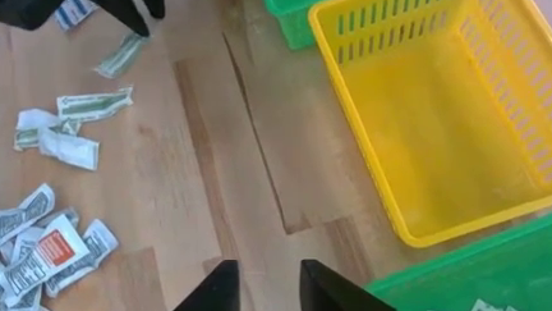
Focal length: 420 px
If the left and right halves of the photo were swapped, would the white strip packet @ [15, 219] end up in the left half? Answer: no
A person stands in front of the camera, facing it. Which of their hands, right or left, is nearer to the white strip packet @ [15, 219]? Answer: right
Sweeping your eyes across from the left edge, would the yellow bin @ [492, 142] be seen after or before the midpoint? Answer: after
